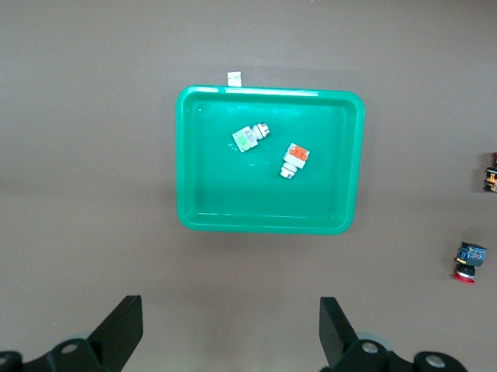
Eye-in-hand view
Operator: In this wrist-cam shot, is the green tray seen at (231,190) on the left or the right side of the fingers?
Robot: left
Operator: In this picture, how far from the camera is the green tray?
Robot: 58.1 centimetres
